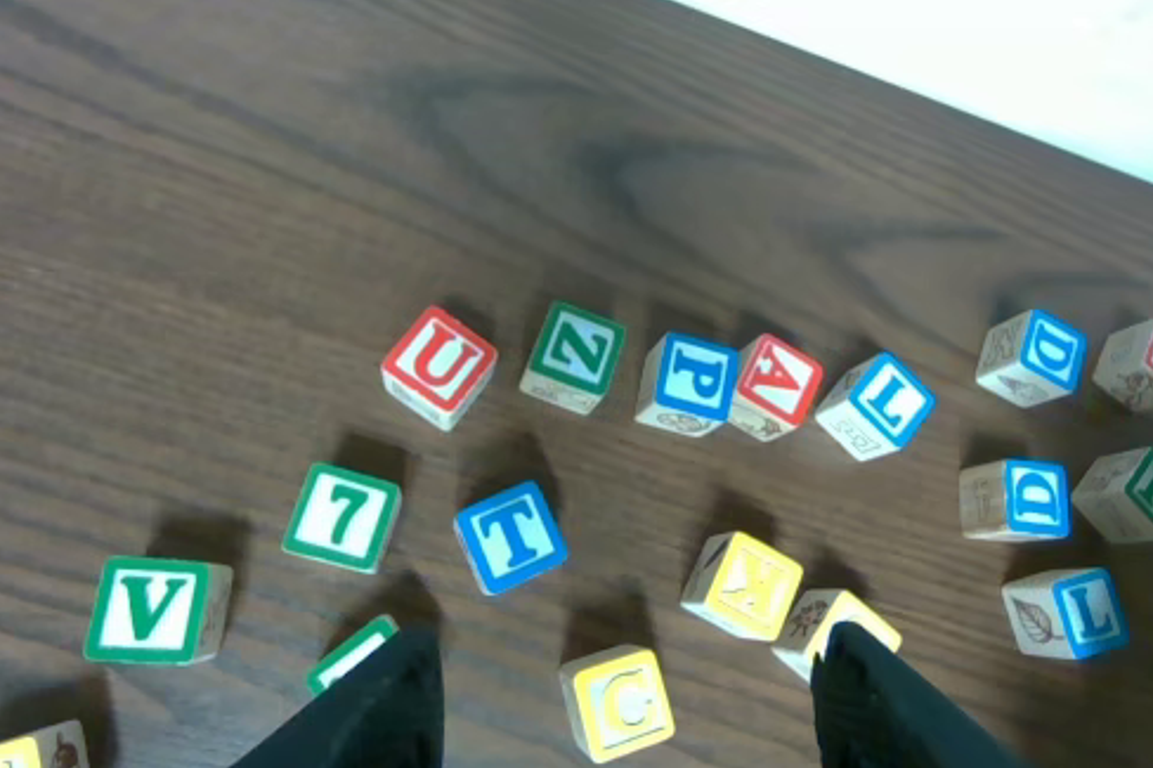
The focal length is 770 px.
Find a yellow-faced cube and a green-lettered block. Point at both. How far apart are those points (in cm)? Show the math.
Yellow-faced cube: at (610, 679), depth ≈ 25.7 cm
Green-lettered block: at (339, 535), depth ≈ 24.8 cm
Difference in the image plane ≈ 10.1 cm
Depth difference = 25.7 − 24.8 = 0.9 cm
Straight-line distance = √(difference in the image plane² + depth difference²) = √(10.1² + 0.9²) = 10.1 cm
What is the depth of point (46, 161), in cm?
28.5
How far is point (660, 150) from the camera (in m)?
0.350
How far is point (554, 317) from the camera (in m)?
0.285
